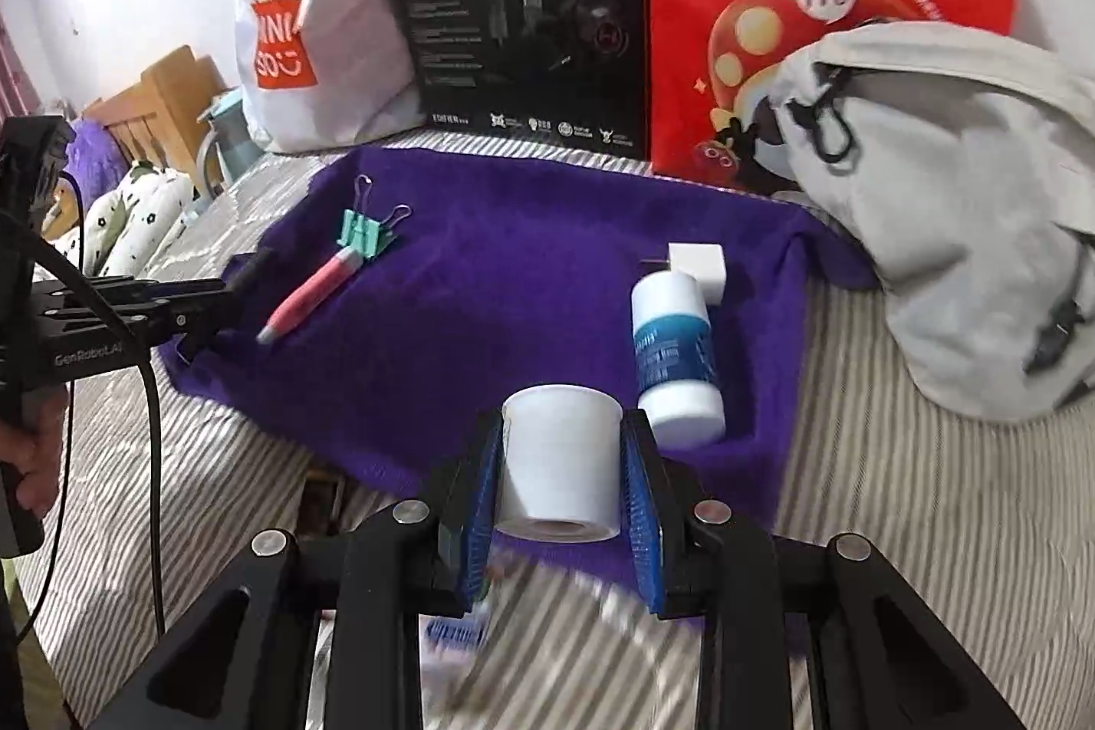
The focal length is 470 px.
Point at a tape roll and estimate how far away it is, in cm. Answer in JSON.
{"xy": [562, 432], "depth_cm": 10.2}
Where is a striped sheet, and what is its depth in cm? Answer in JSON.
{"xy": [550, 698], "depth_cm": 13.5}
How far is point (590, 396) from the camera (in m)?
0.11
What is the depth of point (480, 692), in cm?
13.8
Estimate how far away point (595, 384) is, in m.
0.22
